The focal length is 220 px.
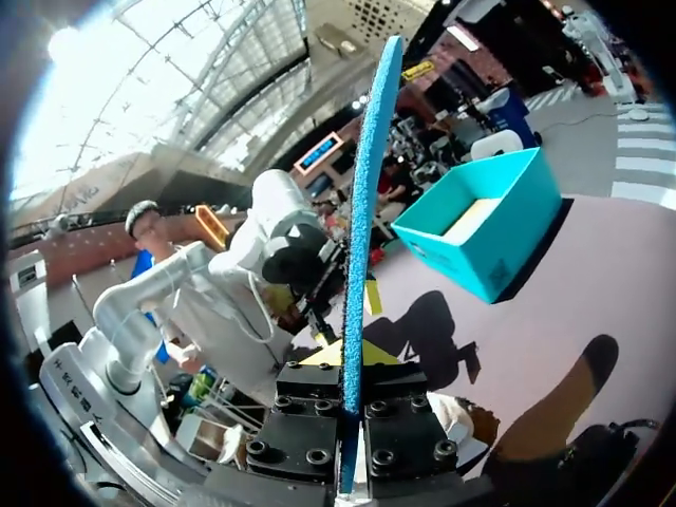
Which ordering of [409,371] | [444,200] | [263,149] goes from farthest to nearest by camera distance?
[263,149] → [444,200] → [409,371]

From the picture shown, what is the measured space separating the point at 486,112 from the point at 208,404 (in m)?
4.428

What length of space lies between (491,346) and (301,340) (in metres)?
0.739

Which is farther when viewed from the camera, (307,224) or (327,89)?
(327,89)

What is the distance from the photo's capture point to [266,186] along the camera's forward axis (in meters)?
0.402

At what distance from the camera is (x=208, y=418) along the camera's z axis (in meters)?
1.268

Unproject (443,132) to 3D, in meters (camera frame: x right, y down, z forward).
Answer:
(1.552, -2.192, 3.159)

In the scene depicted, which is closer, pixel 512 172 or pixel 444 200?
pixel 512 172

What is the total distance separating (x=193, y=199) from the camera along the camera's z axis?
4.873 meters

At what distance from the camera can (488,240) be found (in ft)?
0.989

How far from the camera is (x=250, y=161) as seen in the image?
19.344 feet

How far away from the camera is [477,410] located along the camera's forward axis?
0.210 metres

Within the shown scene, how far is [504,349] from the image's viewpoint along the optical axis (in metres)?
0.254

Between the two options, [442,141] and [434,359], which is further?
[442,141]

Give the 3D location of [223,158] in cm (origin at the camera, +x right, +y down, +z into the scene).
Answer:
(-370.8, -288.8, 511.9)

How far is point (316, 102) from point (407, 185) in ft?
15.537

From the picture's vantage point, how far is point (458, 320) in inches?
14.72

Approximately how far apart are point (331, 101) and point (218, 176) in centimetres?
398.7

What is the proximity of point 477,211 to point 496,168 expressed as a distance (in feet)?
0.553

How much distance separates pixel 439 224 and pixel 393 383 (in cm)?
66.3

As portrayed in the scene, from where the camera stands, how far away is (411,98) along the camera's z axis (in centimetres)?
464.2

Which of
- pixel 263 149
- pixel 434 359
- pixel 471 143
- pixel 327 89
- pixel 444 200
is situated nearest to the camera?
pixel 434 359

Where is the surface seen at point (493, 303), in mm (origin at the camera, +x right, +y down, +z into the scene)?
(250, 78, 334)
